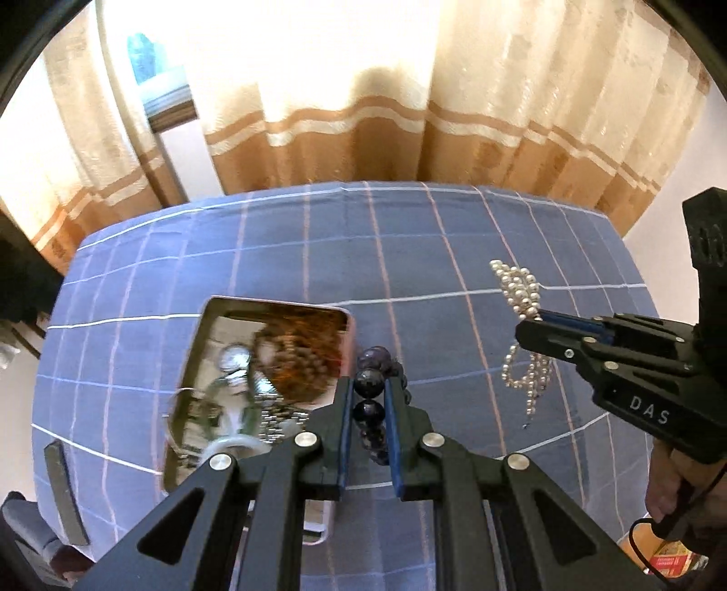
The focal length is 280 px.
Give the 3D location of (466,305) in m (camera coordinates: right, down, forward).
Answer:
(0.112, -0.008, 0.299)

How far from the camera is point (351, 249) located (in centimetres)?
32.8

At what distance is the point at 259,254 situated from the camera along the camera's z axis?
0.322 metres

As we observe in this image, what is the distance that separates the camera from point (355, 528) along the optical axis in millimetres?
191

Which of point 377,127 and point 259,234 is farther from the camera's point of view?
point 377,127

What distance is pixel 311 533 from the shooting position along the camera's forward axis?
17.6 centimetres

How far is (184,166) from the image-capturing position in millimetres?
636

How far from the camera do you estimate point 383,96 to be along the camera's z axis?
551 mm

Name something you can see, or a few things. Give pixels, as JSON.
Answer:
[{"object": "open pink tin", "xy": [272, 355]}]

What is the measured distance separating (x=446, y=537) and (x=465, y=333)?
255mm

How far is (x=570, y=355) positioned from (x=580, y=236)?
16.09 inches

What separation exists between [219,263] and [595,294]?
0.534 m

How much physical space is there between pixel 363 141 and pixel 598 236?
612 mm

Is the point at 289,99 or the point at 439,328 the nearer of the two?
the point at 439,328

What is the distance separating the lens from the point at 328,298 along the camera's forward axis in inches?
11.70

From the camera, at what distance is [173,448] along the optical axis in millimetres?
185

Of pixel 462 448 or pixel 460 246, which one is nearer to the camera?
pixel 462 448

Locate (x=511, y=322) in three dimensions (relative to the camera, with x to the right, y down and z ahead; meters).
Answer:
(0.167, 0.011, 0.290)
